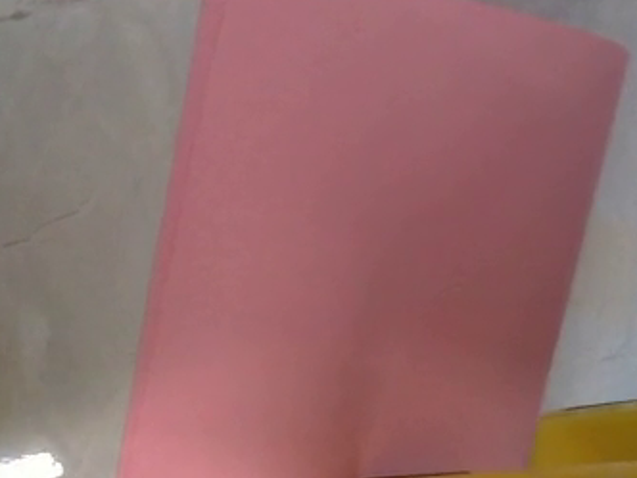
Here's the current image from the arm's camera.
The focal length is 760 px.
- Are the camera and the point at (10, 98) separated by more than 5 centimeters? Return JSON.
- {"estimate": true}
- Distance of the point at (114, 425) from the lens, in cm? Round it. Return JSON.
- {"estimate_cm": 11}
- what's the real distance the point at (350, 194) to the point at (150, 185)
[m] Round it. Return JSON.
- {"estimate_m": 0.04}
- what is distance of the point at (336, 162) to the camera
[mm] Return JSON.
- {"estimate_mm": 130}
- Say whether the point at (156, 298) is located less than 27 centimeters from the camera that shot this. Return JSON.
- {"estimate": true}
